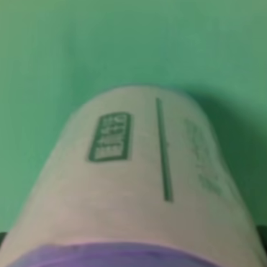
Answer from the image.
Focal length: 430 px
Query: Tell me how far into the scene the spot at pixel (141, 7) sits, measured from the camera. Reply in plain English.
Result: From where the picture was taken, the spot at pixel (141, 7) is about 19.7 centimeters away.
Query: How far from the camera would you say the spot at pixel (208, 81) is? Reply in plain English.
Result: The spot at pixel (208, 81) is at a depth of 20.7 centimeters.
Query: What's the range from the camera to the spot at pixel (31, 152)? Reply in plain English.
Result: The distance between the lens and the spot at pixel (31, 152) is 22.0 centimeters.
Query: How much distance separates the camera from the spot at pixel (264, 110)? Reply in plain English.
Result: The range from the camera to the spot at pixel (264, 110) is 21.1 centimeters.
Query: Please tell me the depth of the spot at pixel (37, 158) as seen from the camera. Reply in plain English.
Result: In this image, the depth of the spot at pixel (37, 158) is roughly 22.1 centimeters.
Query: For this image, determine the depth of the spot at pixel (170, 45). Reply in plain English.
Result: From the viewpoint of this photo, the spot at pixel (170, 45) is 20.2 centimeters away.
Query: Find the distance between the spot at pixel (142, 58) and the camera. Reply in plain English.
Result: Measured from the camera, the spot at pixel (142, 58) is 20.4 centimeters away.
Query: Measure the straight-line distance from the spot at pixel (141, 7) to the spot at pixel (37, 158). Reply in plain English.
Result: Straight-line distance, the spot at pixel (141, 7) to the spot at pixel (37, 158): 9.1 centimeters.
